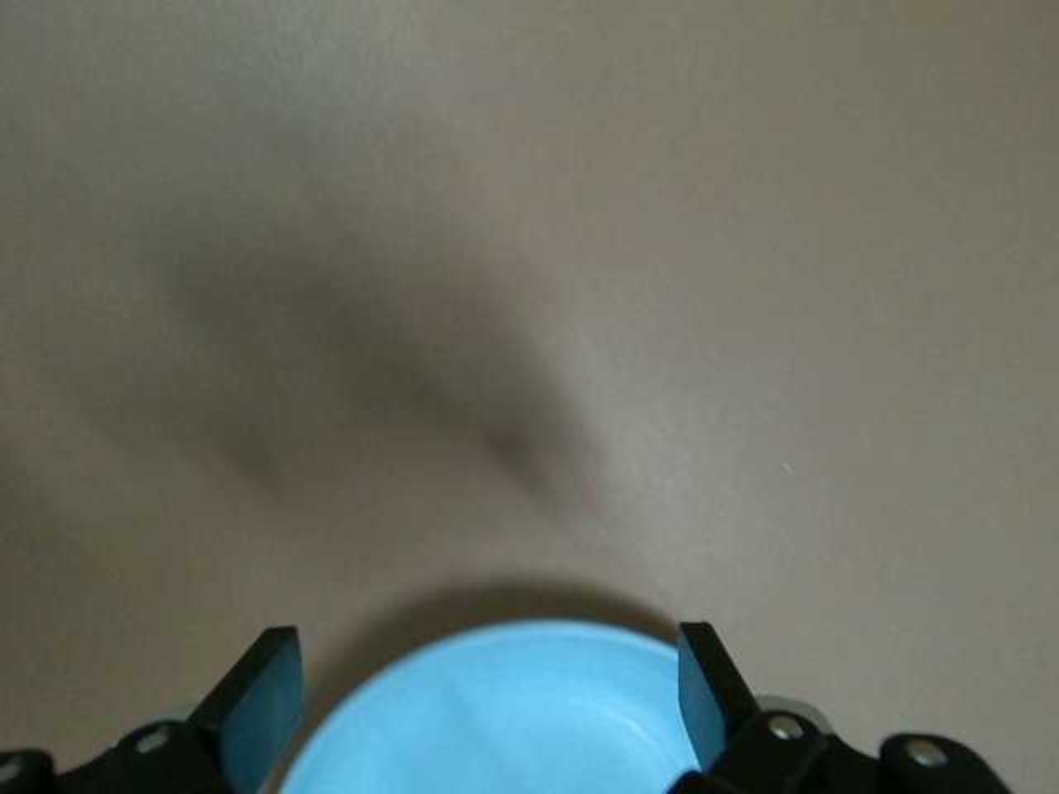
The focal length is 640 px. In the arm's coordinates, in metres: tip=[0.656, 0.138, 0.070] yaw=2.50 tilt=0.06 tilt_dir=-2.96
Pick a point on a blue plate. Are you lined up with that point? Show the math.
Blue plate: at (515, 713)
Going straight down, the gripper lands at: (494, 546)
Gap right in the image: about 0.007 m
Gap up in the image: about -0.062 m
Image right, in the arm's axes = (cos(yaw), sin(yaw)) = (cos(2.50), sin(2.50)) = (-0.801, 0.598)
Image up, in the arm's axes = (-sin(yaw), cos(yaw)) = (-0.598, -0.801)
Move = gap right * image right + gap up * image up = 0.007 * (-0.801, 0.598) + (-0.062) * (-0.598, -0.801) = (0.031, 0.054) m
Target = tip + move = (0.656, 0.138) + (0.031, 0.054) = (0.687, 0.192) m
Distance to move = sqrt(0.031^2 + 0.054^2) = 0.062 m
Lined up (within 0.02 m)? 0.062 >= 0.02, so no
